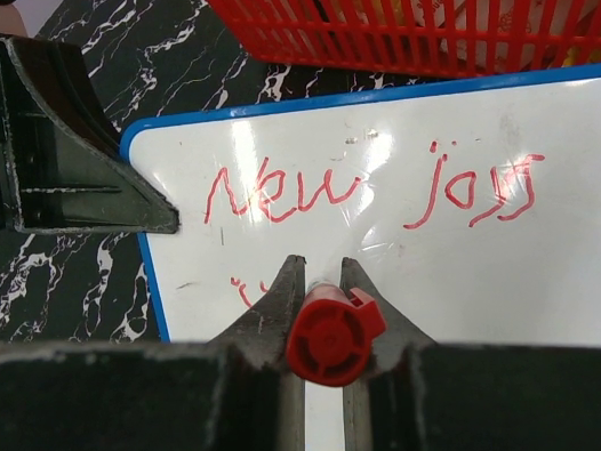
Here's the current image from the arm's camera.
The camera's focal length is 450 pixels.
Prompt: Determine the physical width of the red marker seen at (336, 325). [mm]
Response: 14 millimetres

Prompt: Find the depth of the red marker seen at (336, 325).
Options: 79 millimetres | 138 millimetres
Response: 79 millimetres

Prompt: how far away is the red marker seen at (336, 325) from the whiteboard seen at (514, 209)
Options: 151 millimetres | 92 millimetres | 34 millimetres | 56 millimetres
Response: 151 millimetres

